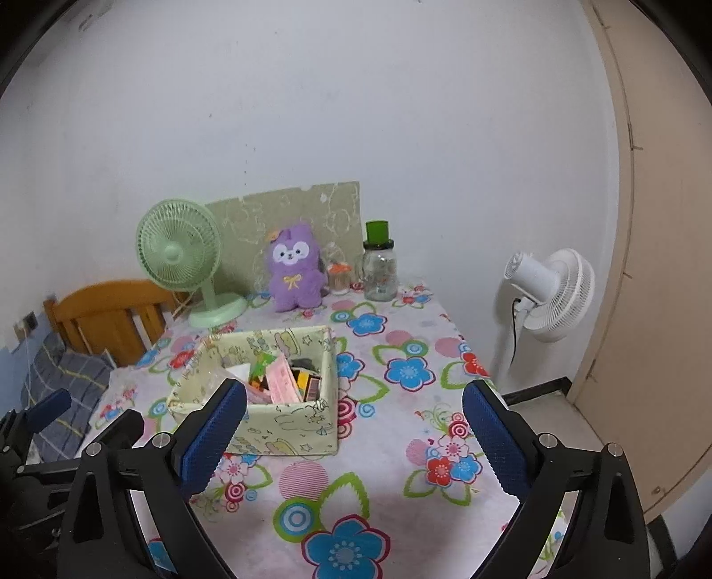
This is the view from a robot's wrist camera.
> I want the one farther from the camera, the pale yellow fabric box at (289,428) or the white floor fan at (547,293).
The white floor fan
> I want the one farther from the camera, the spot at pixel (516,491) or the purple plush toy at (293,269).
The purple plush toy at (293,269)
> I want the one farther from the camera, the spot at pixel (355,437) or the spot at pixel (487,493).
The spot at pixel (355,437)
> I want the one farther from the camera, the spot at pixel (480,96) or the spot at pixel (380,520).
The spot at pixel (480,96)
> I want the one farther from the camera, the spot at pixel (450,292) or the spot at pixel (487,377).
The spot at pixel (450,292)
